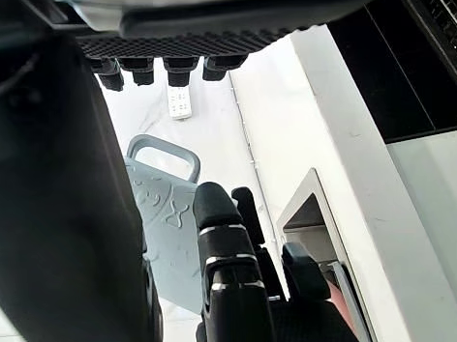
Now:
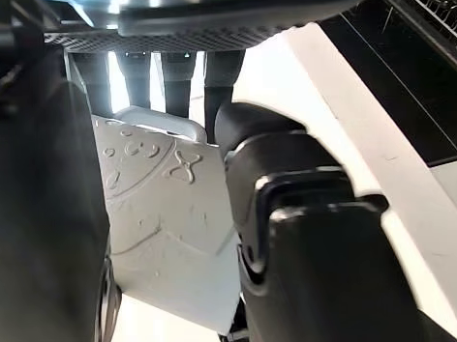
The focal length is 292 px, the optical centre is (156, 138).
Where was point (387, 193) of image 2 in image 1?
[345, 167]
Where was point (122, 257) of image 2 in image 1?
hidden
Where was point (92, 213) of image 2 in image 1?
on the gripper
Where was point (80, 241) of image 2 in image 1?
on the gripper
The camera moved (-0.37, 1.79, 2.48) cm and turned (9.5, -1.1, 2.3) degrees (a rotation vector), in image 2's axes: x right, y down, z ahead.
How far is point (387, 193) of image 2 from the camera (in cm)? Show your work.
In image 1: (345, 167)
Lens distortion: small
Without the rotation = (345, 167) rotated by (-9.5, 1.1, -2.3) degrees = (361, 210)
Disparity in x = 361 − 387 = -26 px
Pixels from centre = 361 − 156 = 205 px
Depth = (focal length × move right − pixels from centre × move ahead) / disparity = (292 × (-0.37) − 205 × 2.48) / (-26) = (-108.04 − 508.4) / (-26) = -616.44 / (-26) = 23.7 cm
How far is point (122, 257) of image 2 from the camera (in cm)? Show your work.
In image 1: hidden, so can't triangulate
Depth by eye ≈ 9.7 cm
